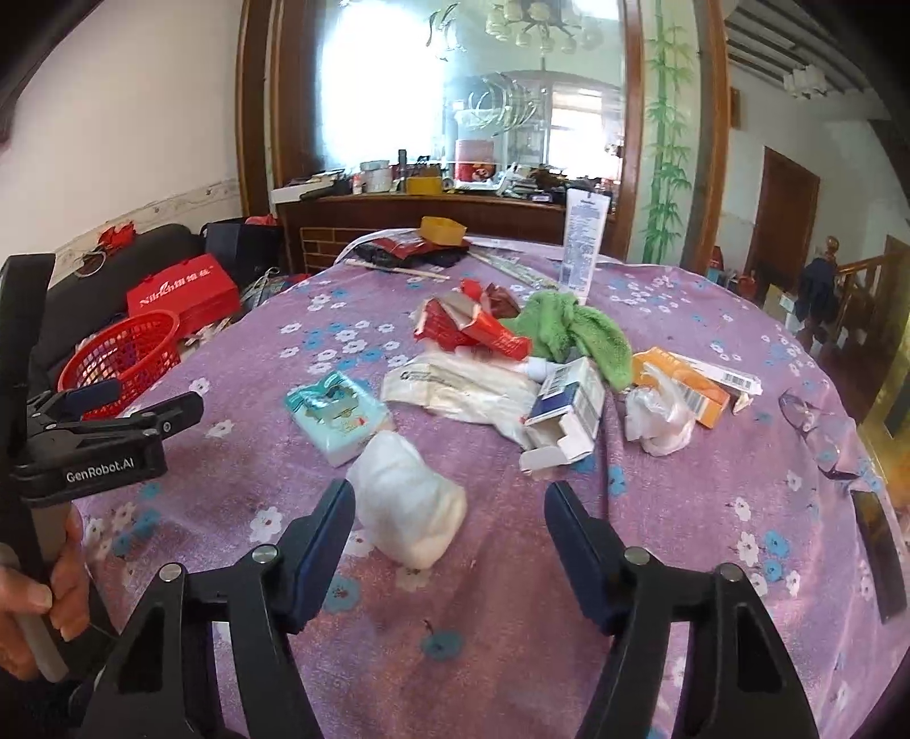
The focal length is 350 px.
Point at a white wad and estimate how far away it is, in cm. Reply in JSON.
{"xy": [407, 501], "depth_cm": 15.3}
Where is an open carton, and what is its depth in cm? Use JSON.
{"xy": [569, 415], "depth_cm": 20.0}
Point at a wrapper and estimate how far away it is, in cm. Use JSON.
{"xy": [455, 387], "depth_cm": 25.4}
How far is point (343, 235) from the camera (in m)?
1.06
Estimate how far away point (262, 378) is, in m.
0.30
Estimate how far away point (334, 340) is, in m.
0.36
